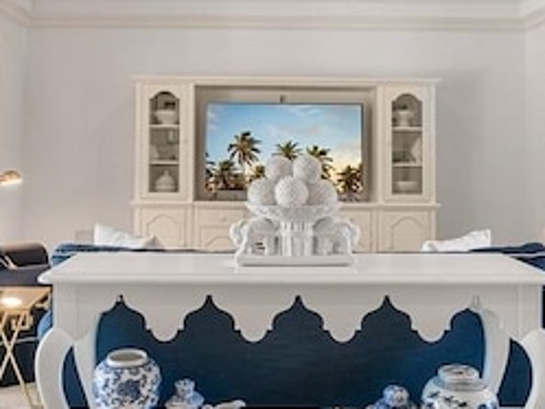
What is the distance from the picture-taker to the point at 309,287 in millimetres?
2308

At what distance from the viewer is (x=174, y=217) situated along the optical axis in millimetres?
5880

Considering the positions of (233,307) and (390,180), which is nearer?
(233,307)

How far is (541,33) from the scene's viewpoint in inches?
236

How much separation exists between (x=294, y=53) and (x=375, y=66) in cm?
75

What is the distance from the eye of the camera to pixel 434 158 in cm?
593

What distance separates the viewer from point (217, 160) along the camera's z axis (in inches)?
236

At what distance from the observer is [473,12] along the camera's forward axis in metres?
6.18

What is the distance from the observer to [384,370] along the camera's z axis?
2.67m

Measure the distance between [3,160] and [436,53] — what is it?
3.94 metres

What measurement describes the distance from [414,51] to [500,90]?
0.88m

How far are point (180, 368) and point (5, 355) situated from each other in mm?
1221

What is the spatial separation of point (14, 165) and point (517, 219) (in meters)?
4.56

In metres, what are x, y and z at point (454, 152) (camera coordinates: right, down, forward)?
(1.68, -0.50, 6.39)

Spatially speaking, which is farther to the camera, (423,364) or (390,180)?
(390,180)

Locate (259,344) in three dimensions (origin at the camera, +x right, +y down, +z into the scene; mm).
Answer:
(-50, 513, 2626)

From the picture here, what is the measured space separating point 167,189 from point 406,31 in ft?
8.50

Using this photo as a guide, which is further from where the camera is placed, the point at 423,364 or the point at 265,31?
the point at 265,31

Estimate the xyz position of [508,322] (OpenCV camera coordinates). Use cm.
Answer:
(79, 39, 236)

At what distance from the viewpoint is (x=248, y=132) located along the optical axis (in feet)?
19.6

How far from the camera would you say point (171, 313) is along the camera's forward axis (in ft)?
7.67
